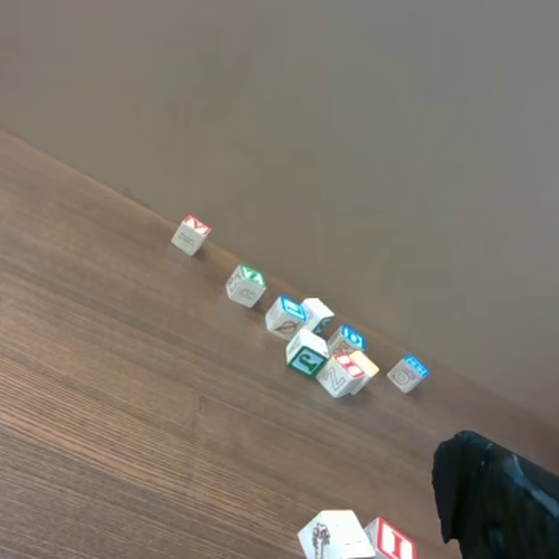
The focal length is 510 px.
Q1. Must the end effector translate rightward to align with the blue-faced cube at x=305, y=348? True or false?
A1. true

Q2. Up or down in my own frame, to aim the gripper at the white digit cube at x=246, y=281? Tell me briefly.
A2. It's down in the gripper's frame.

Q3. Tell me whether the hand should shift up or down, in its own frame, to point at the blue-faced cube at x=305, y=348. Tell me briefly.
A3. Move the gripper down.

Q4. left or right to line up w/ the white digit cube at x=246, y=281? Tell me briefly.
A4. I'm going with right.

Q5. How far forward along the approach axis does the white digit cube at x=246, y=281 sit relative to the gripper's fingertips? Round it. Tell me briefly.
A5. Roughly 16 inches ahead of the tips.

